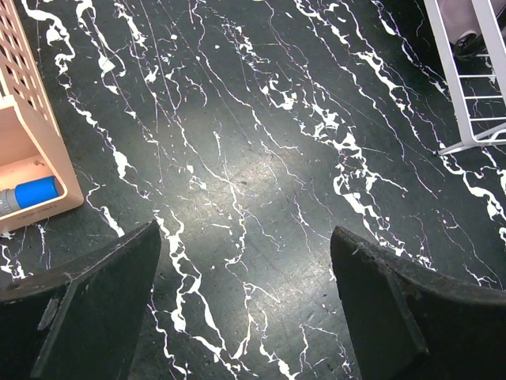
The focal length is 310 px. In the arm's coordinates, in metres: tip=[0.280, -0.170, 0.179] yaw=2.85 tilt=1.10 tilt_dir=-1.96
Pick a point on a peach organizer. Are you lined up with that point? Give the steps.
Peach organizer: pixel (20, 140)
Spot straight below the gripper: (213, 247)
Offset right in the picture ≈ -0.169 m
Offset up in the picture ≈ 0.084 m
Picture right, in the arm's axes = (cos(yaw), sin(yaw)) = (cos(2.85), sin(2.85)) = (-0.958, 0.287)
Picture up, in the arm's axes = (-sin(yaw), cos(yaw)) = (-0.287, -0.958)
Move = offset right × picture right + offset up × picture up = -0.169 × (-0.958, 0.287) + 0.084 × (-0.287, -0.958) = (0.138, -0.129) m
Target = tip + move = (0.280, -0.170) + (0.138, -0.129) = (0.418, -0.299) m
Length of the move = √(0.138² + (-0.129)²) = 0.189 m
Lined up (within 0.02 m)? 0.189 ≥ 0.02, so no
